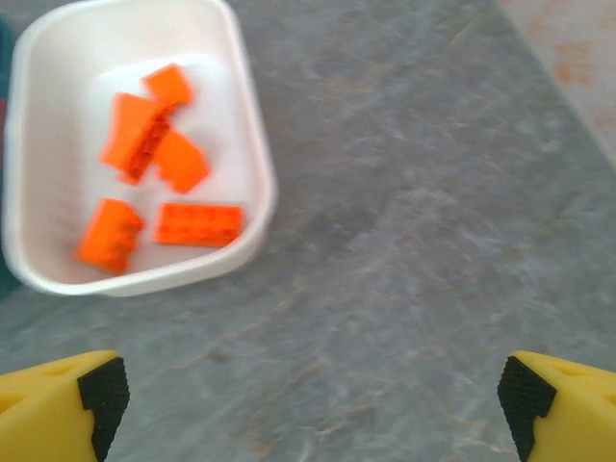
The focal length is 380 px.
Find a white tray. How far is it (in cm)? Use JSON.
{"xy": [87, 52], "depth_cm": 32.5}
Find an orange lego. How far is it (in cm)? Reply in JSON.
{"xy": [185, 223], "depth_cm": 28.1}
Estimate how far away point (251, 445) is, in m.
0.24
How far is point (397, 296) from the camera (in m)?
0.28
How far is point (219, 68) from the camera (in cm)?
34.6
